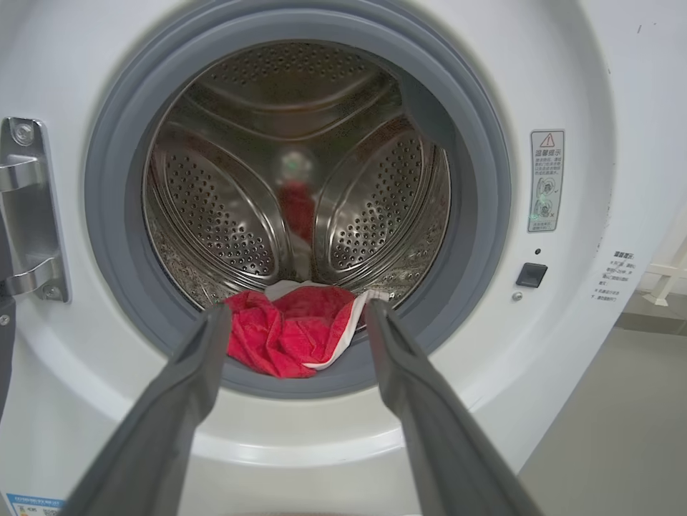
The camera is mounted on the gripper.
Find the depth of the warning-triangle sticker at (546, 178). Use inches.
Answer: Maybe 11.4in.
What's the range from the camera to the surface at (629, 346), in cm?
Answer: That's 128.6cm.
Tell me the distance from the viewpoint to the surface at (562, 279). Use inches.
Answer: That's 12.8in.
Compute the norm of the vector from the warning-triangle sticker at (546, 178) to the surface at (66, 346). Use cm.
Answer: Close to 43.4cm.
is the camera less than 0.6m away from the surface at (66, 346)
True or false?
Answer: true
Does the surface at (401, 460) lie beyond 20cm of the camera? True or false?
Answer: true
